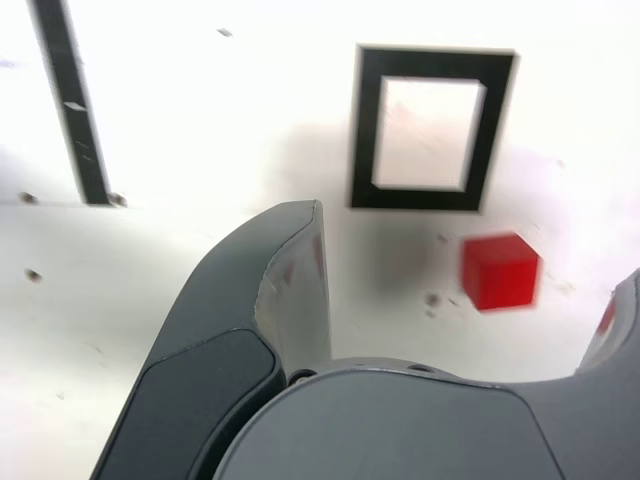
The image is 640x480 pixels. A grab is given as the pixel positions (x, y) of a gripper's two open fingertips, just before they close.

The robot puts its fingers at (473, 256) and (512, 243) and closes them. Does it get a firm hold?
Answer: No

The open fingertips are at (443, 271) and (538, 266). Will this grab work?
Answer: Yes

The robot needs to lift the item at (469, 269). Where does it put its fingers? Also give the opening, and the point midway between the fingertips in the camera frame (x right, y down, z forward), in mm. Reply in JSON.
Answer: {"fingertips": [[449, 295], [540, 235]], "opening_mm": 78, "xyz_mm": [131, 19, 288]}

